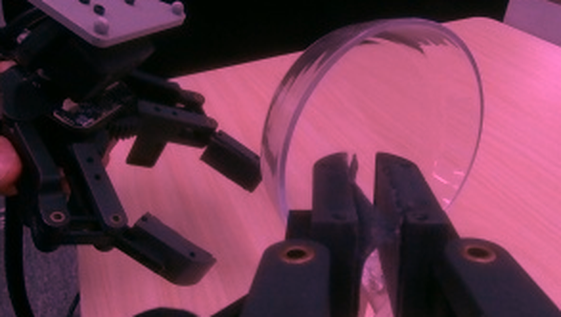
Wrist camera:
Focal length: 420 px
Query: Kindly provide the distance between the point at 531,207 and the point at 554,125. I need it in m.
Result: 0.136
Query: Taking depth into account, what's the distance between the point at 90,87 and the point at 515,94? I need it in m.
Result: 0.424
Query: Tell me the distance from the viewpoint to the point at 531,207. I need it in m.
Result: 0.299
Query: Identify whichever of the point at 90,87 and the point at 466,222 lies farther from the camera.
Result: point at 466,222
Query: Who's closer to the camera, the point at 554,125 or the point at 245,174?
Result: point at 245,174
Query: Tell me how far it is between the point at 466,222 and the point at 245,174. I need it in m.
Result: 0.162
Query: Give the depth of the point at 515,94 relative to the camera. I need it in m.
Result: 0.438
